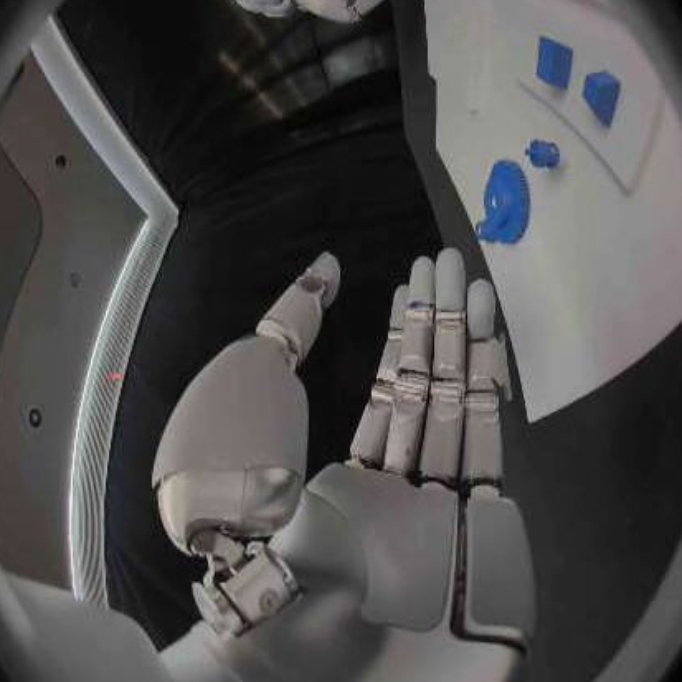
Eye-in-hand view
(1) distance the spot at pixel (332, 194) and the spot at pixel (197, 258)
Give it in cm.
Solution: 85.3
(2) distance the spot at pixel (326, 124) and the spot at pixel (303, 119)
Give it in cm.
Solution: 12.9
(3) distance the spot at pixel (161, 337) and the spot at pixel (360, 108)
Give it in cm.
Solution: 150.4
